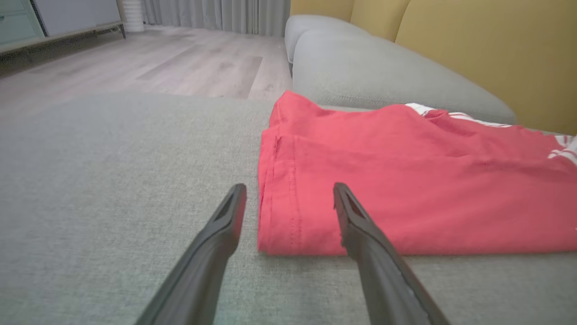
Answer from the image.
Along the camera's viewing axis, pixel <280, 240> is 12.3 cm out.
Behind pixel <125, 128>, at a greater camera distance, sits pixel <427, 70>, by 41.0 cm.
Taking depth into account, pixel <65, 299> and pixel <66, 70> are 197.7 cm apart.
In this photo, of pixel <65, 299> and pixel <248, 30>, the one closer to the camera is pixel <65, 299>.
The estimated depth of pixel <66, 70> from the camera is 135.8 cm.
